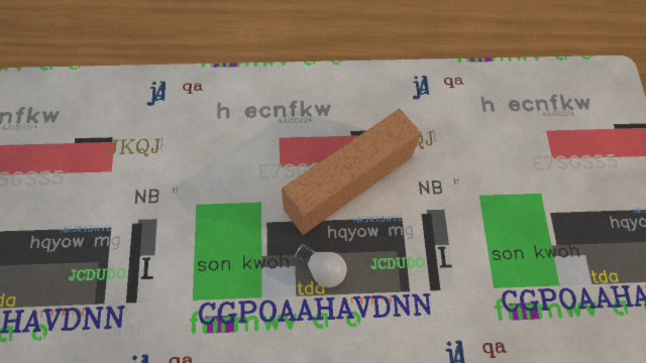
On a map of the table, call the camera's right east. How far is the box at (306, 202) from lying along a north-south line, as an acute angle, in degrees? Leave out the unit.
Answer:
48
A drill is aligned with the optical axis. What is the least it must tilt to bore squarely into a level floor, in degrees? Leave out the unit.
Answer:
22
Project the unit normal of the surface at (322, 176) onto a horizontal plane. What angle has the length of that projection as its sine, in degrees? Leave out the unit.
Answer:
0
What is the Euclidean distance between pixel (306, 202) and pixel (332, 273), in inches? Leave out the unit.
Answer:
2
